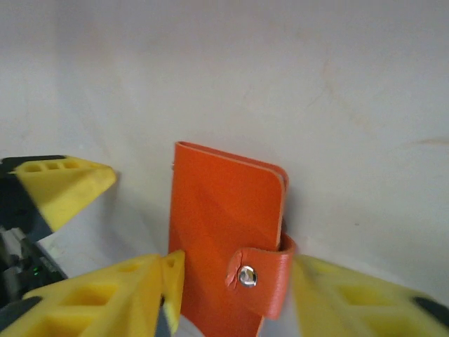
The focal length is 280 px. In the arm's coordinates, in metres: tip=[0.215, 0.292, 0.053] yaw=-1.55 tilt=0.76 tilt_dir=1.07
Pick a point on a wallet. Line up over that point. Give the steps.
Wallet: pixel (228, 196)
Spot straight below the gripper: (273, 240)
Gap right in the image ≈ -0.025 m
Gap up in the image ≈ 0.016 m
Image right, in the arm's axes = (cos(yaw), sin(yaw)) = (cos(-1.55), sin(-1.55)) = (0.021, -1.000)
Image up, in the arm's axes = (-sin(yaw), cos(yaw)) = (1.000, 0.021)
Move = gap right * image right + gap up * image up = -0.025 * (0.021, -1.000) + 0.016 * (1.000, 0.021) = (0.015, 0.025) m
Target = tip + move = (0.215, 0.292) + (0.015, 0.025) = (0.230, 0.317) m
Length of the move = sqrt(0.015^2 + 0.025^2) = 0.029 m
Lined up before moving (within 0.02 m)? 0.029 >= 0.02, so no
